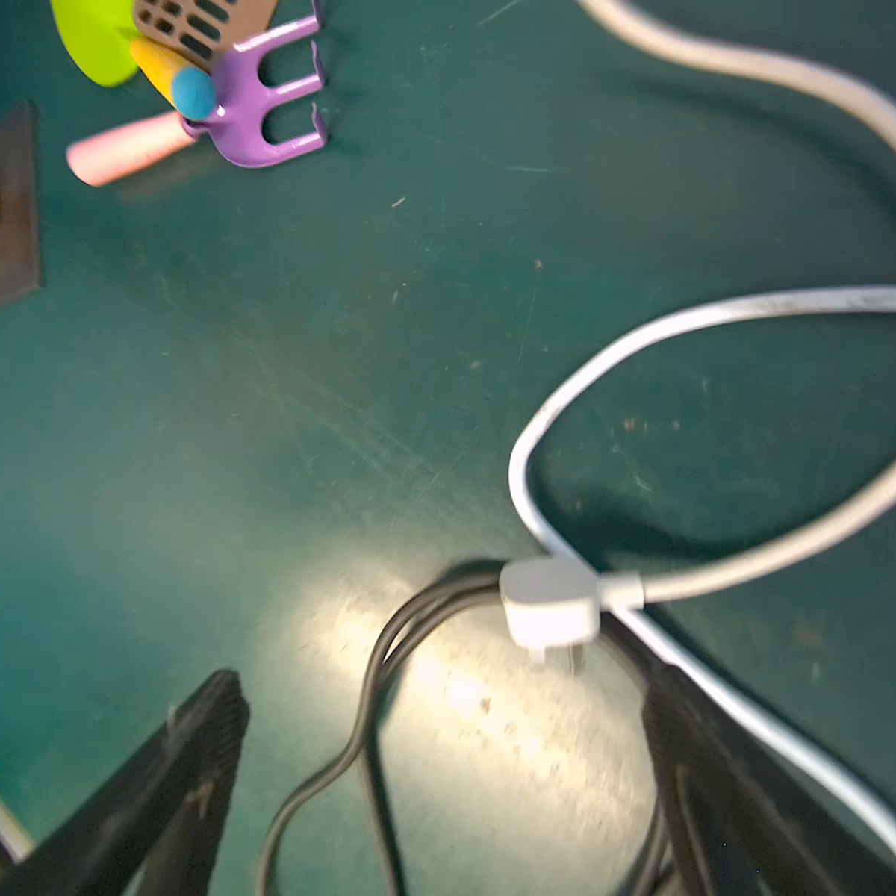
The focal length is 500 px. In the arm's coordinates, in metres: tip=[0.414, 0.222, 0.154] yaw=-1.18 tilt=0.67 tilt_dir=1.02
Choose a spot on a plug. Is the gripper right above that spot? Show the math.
Plug: pixel (550, 610)
Spot straight below the gripper: (552, 583)
Gap right in the picture ≈ 0.000 m
Gap up in the picture ≈ -0.007 m
Picture right, in the arm's axes = (cos(yaw), sin(yaw)) = (cos(-1.18), sin(-1.18)) = (0.381, -0.925)
Picture up, in the arm's axes = (-sin(yaw), cos(yaw)) = (0.925, 0.381)
Move = gap right × picture right + gap up × picture up = 0.000 × (0.381, -0.925) + (-0.007) × (0.925, 0.381) = (-0.006, -0.003) m
Target = tip + move = (0.414, 0.222) + (-0.006, -0.003) = (0.408, 0.219) m
Length of the move = √((-0.006)² + (-0.003)²) = 0.007 m
Lined up (within 0.02 m)? 0.007 < 0.02, so yes
